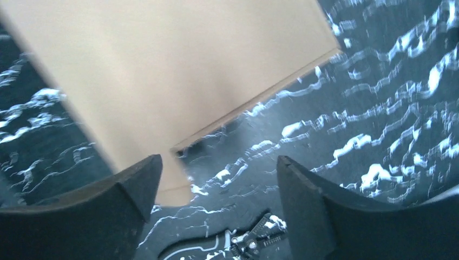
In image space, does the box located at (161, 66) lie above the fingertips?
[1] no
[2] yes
[2]
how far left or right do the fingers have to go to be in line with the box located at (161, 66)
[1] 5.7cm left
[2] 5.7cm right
[1]
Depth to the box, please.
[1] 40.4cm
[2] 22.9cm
[2]
